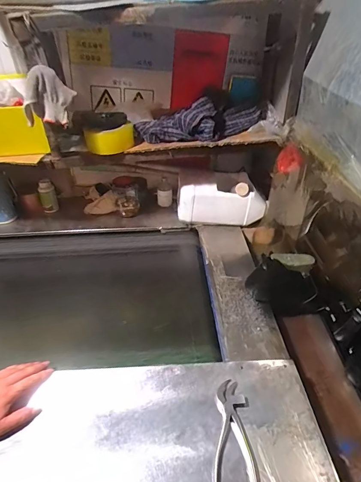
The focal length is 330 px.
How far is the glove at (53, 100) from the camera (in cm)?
68.4
